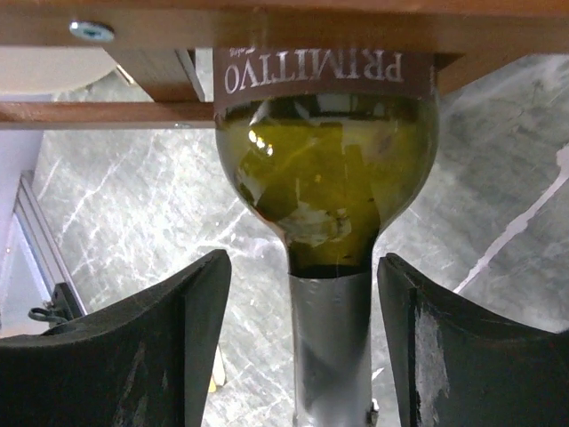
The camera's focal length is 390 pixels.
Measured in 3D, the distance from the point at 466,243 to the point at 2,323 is 79.9 cm.
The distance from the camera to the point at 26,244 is 59.0 cm.
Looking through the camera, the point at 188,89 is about 15.1 cm away.
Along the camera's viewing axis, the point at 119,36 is 8.1 cm out.
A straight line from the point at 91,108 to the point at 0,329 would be 72.0 cm long.
